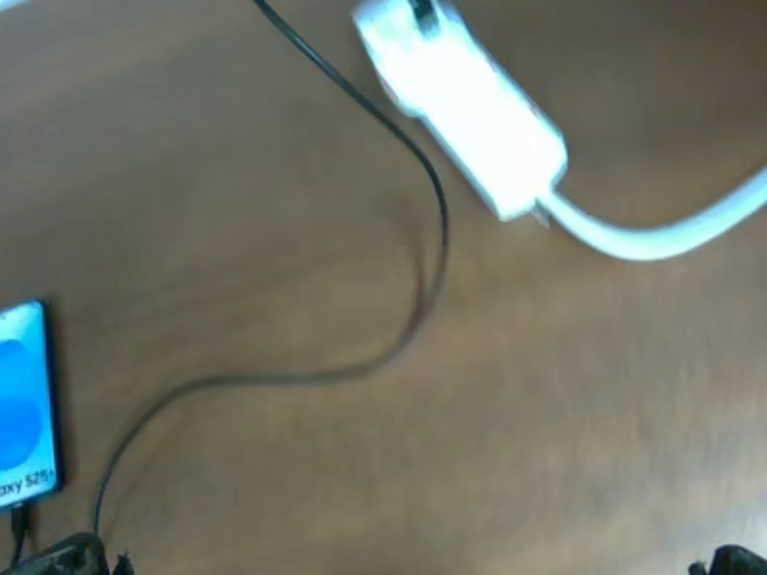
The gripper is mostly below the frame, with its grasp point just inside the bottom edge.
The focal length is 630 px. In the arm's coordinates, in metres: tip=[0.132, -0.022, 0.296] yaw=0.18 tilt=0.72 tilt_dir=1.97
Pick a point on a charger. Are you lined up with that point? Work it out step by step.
Charger: pixel (449, 87)
Going straight down, the gripper lands at: (504, 529)
Offset right in the image ≈ -0.030 m
Offset up in the image ≈ 0.312 m
Image right, in the arm's axes = (cos(yaw), sin(yaw)) = (cos(0.18), sin(0.18)) = (0.984, 0.179)
Image up, in the arm's axes = (-sin(yaw), cos(yaw)) = (-0.179, 0.984)
Move = offset right × image right + offset up × image up = -0.030 × (0.984, 0.179) + 0.312 × (-0.179, 0.984) = (-0.085, 0.302) m
Target = tip + move = (0.132, -0.022) + (-0.085, 0.302) = (0.047, 0.280) m
Distance to move = √((-0.085)² + 0.302²) = 0.314 m
Lined up (within 0.02 m)? 0.314 ≥ 0.02, so no
